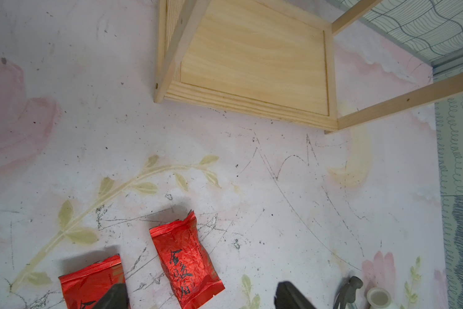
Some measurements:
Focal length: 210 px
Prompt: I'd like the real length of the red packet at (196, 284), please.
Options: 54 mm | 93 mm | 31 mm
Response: 93 mm

